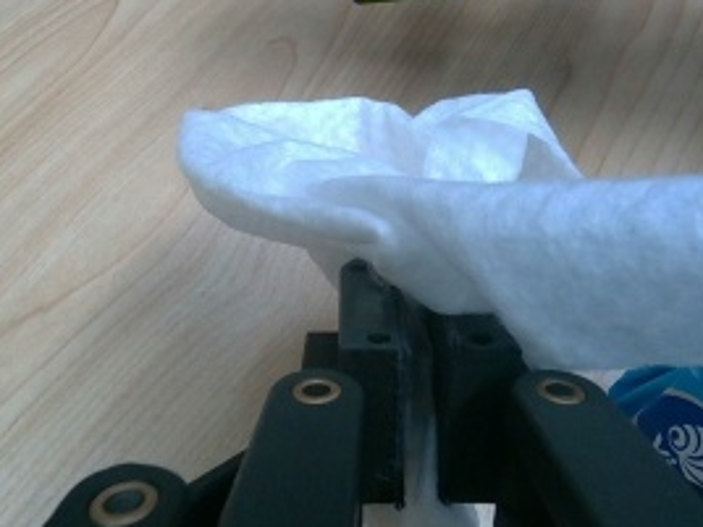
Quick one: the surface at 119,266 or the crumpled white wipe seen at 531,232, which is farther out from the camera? The surface at 119,266
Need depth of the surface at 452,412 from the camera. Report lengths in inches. About 3.1 inches
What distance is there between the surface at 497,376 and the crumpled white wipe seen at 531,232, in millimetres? About 21 millimetres
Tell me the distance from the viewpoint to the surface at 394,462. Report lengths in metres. About 0.080 metres
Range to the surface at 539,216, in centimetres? About 7.9 centimetres
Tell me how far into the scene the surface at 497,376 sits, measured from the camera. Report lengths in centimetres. About 7.7 centimetres
